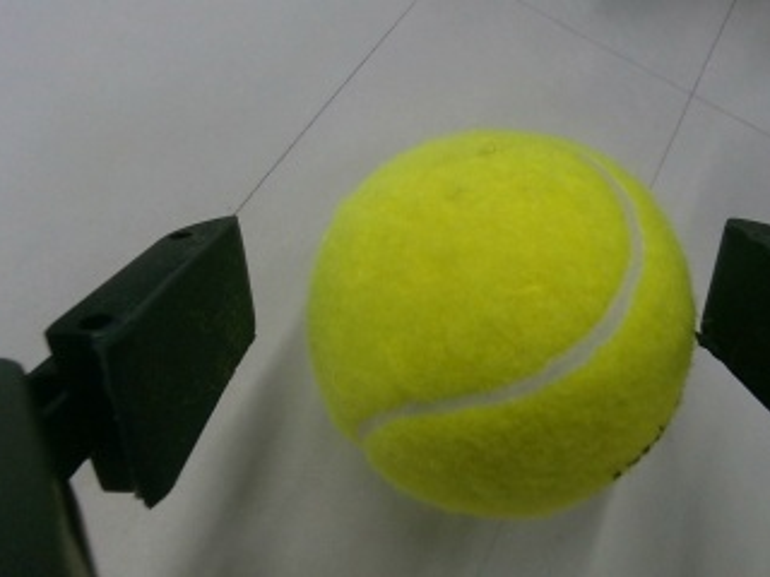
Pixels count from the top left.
The span of the tennis ball from edge to edge is 2.3 inches.
Measured from the camera, the tennis ball is 2.6 inches away.
